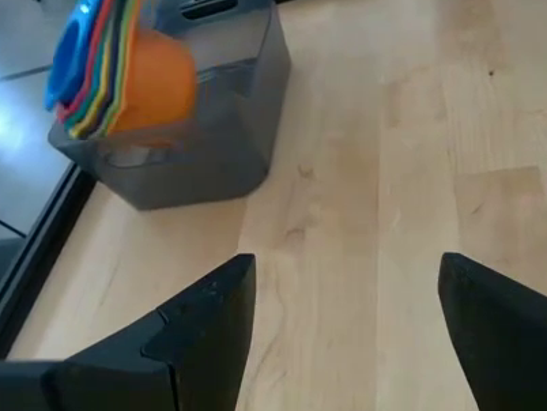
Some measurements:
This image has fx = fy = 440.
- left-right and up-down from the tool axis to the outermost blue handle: left: 6.2 inches, up: 1.5 inches
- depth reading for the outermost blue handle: 10.2 inches
